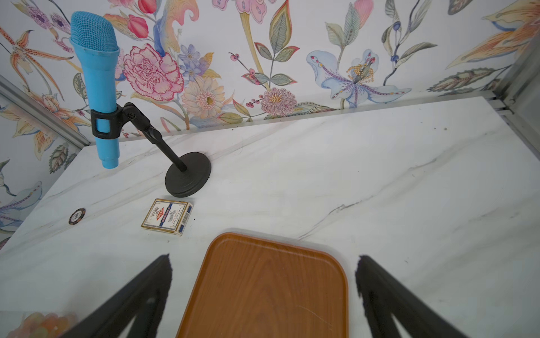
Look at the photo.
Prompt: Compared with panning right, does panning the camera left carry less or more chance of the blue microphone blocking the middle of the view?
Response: more

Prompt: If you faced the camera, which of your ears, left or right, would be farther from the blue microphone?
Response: left

